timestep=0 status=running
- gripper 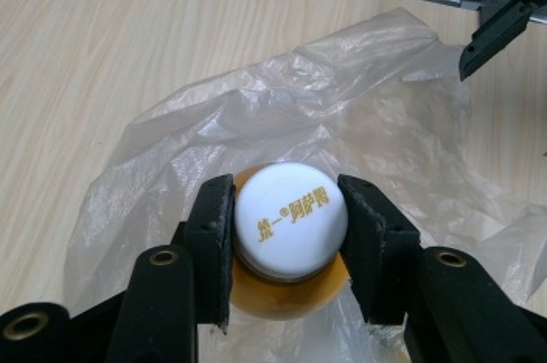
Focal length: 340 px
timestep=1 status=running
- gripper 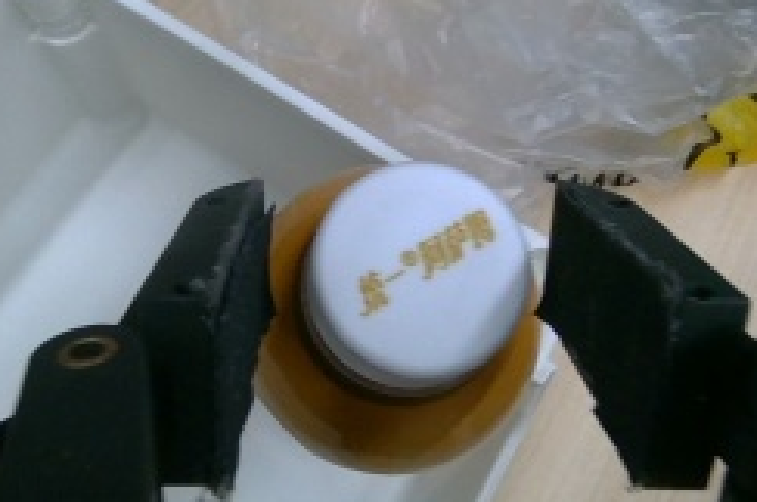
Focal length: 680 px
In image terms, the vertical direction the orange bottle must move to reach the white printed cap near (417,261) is up.
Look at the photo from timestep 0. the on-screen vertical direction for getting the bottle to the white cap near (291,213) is up
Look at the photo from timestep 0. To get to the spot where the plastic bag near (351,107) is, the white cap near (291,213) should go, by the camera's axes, 6.8 cm right, 6.9 cm up and 18.4 cm forward.
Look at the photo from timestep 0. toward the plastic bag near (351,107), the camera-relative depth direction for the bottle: farther
